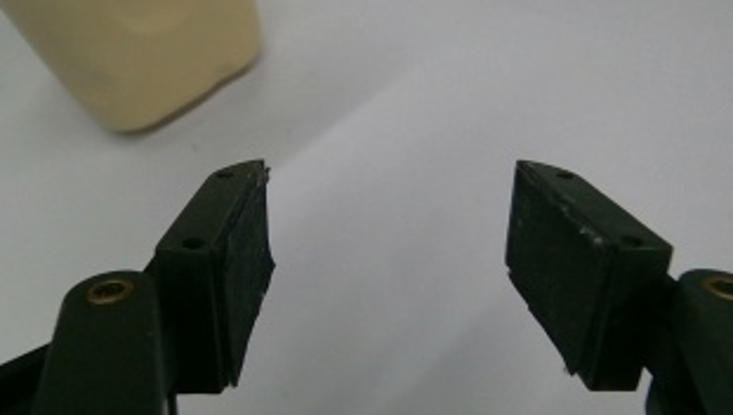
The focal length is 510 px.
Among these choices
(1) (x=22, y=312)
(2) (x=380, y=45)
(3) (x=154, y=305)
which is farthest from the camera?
(2) (x=380, y=45)

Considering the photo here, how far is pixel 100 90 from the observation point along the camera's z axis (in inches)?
7.13

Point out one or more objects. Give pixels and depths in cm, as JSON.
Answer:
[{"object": "cup", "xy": [111, 12], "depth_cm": 16.0}]

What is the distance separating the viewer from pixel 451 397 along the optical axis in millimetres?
159

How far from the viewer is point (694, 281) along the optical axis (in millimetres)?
76

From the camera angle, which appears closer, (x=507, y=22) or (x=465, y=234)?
(x=465, y=234)

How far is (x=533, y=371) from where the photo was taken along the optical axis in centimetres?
16.2

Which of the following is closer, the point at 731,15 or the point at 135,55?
the point at 135,55

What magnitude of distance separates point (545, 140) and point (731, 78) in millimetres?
87

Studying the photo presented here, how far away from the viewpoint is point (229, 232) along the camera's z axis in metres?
0.081

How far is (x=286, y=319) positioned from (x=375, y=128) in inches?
3.33

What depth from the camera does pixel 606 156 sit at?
198 millimetres

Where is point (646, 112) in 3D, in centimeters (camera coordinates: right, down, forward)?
(11.3, -3.9, 20.7)

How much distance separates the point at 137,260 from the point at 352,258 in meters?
0.078

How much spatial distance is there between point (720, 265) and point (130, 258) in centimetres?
20.8

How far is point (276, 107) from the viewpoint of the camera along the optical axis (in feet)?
0.708

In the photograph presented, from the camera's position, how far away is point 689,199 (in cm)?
18.9

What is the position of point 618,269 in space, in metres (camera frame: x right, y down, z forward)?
(0.038, 0.009, 0.078)
